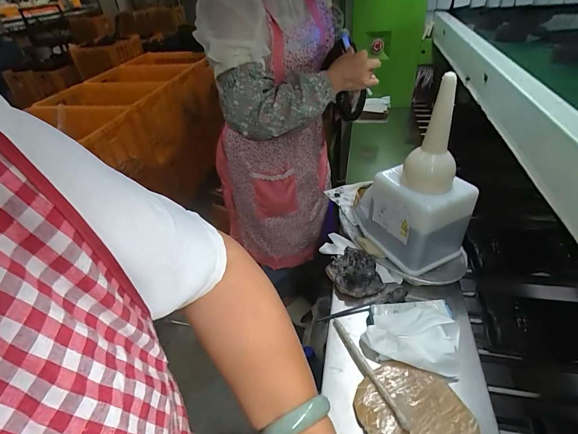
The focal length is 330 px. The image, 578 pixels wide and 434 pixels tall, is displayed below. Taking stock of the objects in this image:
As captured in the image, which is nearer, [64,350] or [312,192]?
[64,350]

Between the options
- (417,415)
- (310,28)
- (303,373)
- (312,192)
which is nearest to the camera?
(303,373)

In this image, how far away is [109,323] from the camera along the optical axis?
7.59 inches

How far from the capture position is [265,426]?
0.284 m

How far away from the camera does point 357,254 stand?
2.142ft

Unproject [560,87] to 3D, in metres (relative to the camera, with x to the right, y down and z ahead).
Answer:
(0.490, -0.233, 0.597)

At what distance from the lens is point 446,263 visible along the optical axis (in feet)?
2.250

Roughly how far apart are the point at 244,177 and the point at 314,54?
0.391 m

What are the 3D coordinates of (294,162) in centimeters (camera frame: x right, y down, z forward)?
(1.6, -16.3, 99.3)

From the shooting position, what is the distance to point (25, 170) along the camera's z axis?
0.524 ft

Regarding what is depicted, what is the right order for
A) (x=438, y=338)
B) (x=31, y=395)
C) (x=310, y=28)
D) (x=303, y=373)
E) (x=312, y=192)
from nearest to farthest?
1. (x=31, y=395)
2. (x=303, y=373)
3. (x=438, y=338)
4. (x=310, y=28)
5. (x=312, y=192)

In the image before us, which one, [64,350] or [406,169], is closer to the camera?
[64,350]

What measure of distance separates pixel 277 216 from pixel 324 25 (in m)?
0.575

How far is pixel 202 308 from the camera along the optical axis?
312mm

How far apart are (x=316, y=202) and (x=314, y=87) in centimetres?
45.0

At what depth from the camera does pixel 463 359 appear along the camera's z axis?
53.2 centimetres

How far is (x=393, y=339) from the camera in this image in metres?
0.530

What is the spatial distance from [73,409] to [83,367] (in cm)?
1.8

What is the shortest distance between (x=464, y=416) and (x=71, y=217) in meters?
0.536

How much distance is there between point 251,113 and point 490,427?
2.219 ft

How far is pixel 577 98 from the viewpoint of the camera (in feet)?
1.759

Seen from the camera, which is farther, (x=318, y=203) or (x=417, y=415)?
(x=318, y=203)

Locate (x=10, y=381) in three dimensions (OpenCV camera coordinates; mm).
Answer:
(-124, 73, 147)
